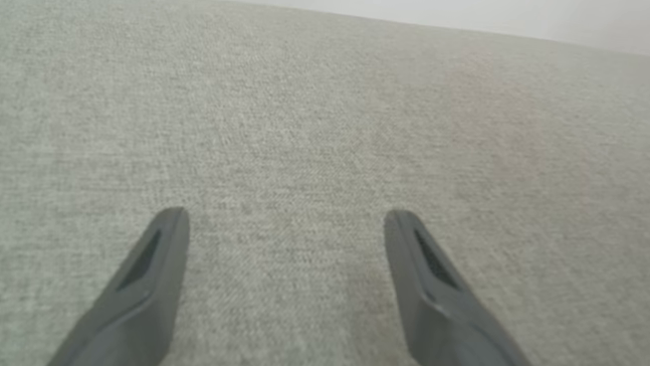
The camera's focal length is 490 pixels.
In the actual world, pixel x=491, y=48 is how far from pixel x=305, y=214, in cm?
It's about 24.1 centimetres.
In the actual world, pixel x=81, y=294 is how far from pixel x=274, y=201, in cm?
It's about 5.4 centimetres.
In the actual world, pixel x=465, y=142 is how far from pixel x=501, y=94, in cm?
It's about 7.4 centimetres.
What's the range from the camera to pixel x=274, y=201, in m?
Close to 0.128 metres.
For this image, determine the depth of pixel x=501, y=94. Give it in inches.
It's about 10.0 inches away.
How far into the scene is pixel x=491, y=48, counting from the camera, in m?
The depth is 0.322 metres.
